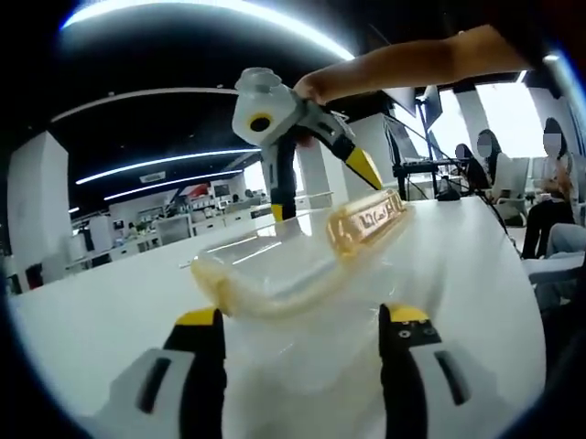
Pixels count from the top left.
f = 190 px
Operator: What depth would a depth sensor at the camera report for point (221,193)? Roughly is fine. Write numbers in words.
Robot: Five hundred twenty-seven centimetres.
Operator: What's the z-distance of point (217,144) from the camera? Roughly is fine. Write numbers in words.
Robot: Four hundred fifty-two centimetres.
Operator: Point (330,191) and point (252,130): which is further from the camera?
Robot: Point (330,191).
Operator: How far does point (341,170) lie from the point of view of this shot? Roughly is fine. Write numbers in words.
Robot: Four hundred seventy-nine centimetres.
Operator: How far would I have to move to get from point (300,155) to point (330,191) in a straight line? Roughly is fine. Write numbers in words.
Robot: One hundred thirty-four centimetres.
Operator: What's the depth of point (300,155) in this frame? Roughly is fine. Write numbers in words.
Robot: Four hundred eighty-seven centimetres.
